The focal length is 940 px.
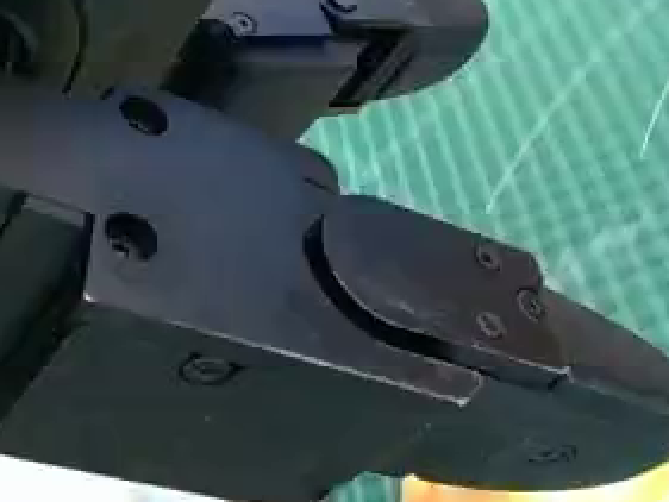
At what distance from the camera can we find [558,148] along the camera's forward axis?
1.130 ft

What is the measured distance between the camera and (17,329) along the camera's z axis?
69 mm

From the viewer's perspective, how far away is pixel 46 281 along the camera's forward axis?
66mm

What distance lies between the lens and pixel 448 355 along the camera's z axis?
7.8 cm

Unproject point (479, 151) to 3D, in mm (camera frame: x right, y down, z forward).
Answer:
(56, -39, 358)

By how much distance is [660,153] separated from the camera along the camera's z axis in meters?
0.33

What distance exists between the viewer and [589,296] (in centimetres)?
30.6

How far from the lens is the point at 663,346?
287 millimetres

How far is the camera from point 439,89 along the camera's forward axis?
384 mm

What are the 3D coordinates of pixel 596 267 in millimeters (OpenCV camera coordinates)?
(86, 5, 311)

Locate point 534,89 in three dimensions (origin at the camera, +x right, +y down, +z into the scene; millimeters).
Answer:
(79, -64, 364)

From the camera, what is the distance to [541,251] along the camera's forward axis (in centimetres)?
32.3
